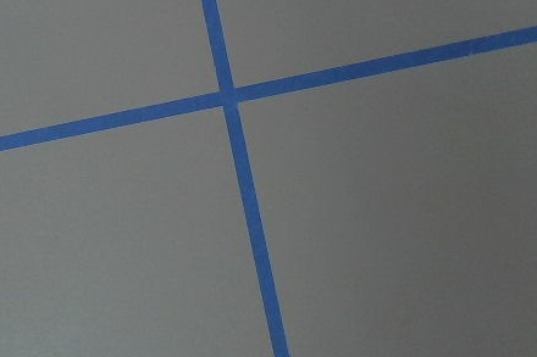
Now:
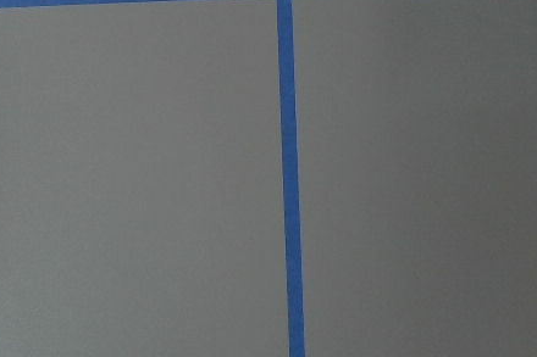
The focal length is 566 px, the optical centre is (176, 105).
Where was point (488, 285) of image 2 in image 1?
[475, 350]
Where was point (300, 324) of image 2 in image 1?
out of view
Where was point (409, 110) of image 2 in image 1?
[369, 194]
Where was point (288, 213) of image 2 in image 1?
[270, 310]
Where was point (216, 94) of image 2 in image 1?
[182, 207]
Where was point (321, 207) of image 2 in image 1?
[300, 299]
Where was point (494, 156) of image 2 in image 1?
[460, 226]
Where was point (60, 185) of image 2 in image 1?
[52, 314]
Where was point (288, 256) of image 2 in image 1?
[277, 350]
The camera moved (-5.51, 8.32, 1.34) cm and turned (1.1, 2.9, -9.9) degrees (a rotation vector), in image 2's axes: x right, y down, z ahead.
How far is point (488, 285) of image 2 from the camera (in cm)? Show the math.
Same point in image 1: (475, 350)
Lens distortion: small
Corrected for the turn = (475, 350) rotated by (-1.1, -2.9, 9.9) degrees = (396, 402)
Shift in y = 402 - 285 = 117 px
Pixels from centre = 402 - 105 = 297 px
Depth = (focal length * move down - pixels from centre * move ahead) / shift = (566 * 8.32 - 297 * 1.34) / 117 = (4709.12 - 397.98) / 117 = 4311.14 / 117 = 36.8 cm
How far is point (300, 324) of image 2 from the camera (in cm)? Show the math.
Same point in image 1: out of view, so can't triangulate
Depth ≈ 37.1 cm
